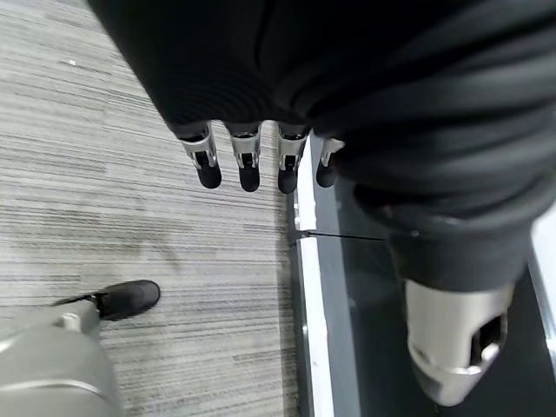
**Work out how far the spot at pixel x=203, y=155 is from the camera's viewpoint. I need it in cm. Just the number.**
16.7

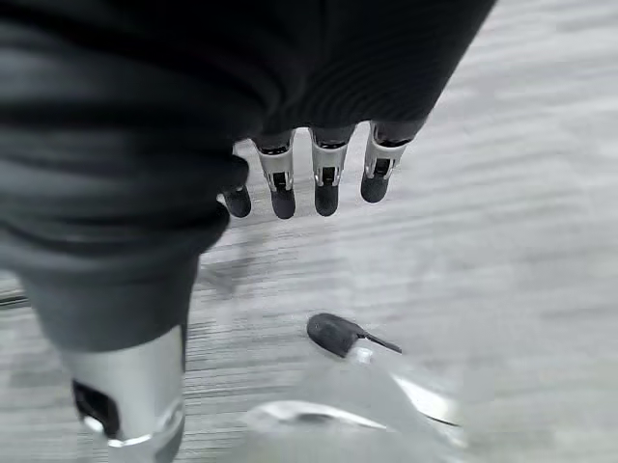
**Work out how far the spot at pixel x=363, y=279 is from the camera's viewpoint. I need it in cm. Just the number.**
61.0

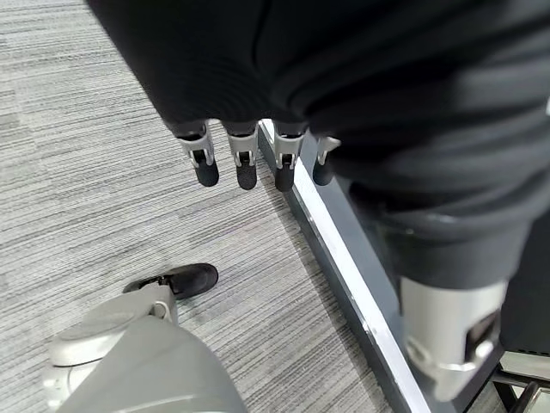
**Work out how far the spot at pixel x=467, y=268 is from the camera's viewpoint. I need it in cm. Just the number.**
5.7

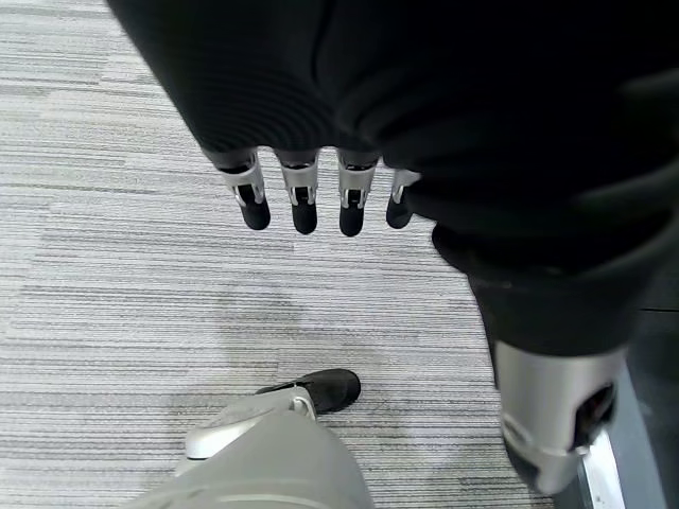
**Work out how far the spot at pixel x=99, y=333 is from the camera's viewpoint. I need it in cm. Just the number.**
56.9

